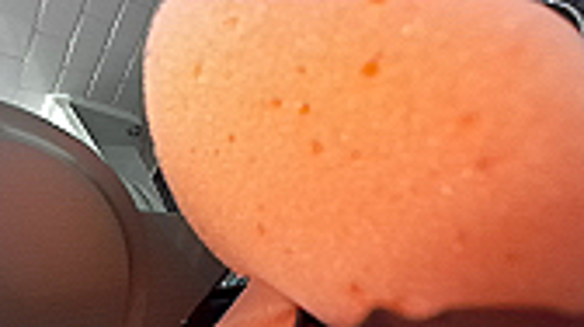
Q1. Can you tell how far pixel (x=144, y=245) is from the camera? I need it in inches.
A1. 5.8

